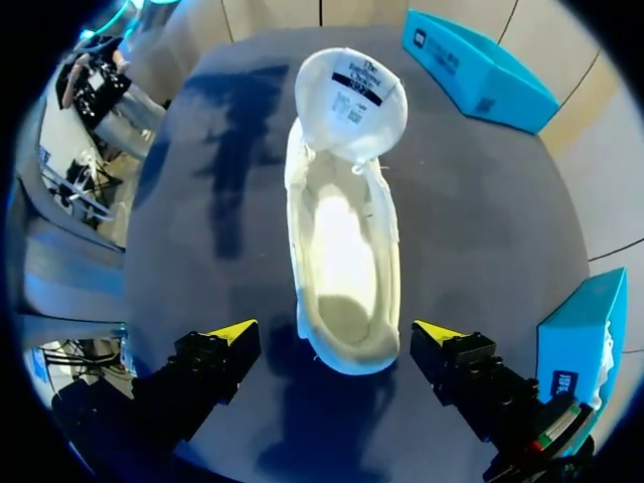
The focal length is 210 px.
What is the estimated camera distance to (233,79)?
0.325 metres

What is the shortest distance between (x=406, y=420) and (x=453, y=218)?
259mm

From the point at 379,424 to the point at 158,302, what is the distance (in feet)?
1.055

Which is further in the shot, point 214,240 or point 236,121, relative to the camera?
point 236,121

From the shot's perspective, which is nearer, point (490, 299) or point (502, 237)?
point (490, 299)

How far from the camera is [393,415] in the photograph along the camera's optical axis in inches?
7.17

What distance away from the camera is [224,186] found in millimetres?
248

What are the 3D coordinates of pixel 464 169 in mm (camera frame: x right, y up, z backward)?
(195, 119, -263)

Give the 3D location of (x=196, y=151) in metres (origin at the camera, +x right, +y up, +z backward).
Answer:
(-0.228, 0.158, -0.266)

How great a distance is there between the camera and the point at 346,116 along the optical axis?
12.5cm

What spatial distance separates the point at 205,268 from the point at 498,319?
38.0cm

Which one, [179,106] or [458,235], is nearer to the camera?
[458,235]

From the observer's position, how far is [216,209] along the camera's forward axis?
239 mm

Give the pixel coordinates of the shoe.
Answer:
(341, 231)

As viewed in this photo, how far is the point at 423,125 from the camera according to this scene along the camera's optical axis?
0.930ft

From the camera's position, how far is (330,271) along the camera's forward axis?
8.02 inches

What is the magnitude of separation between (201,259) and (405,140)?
0.321 m

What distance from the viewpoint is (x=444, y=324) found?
20.9 centimetres
